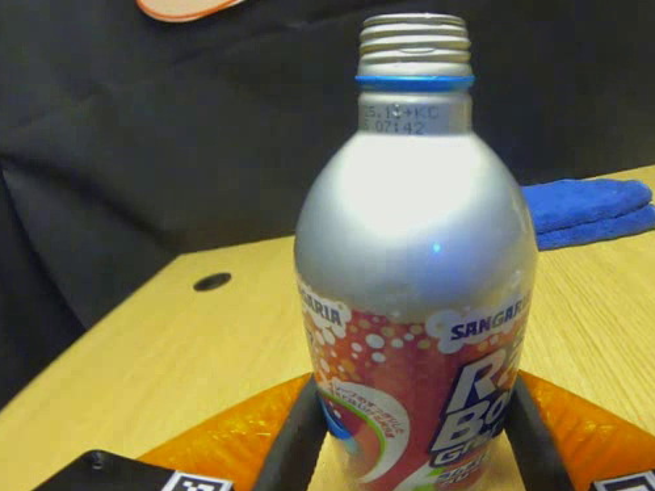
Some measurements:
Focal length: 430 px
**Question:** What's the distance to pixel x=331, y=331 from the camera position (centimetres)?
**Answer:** around 9.3 cm

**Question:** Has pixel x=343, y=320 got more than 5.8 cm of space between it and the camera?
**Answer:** yes

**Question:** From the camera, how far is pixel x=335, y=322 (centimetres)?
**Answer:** around 9.0 cm

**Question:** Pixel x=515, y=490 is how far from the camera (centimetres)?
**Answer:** around 14.3 cm

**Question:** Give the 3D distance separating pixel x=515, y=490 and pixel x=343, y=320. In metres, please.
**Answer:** around 0.141 m

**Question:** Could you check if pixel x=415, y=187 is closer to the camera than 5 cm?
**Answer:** no

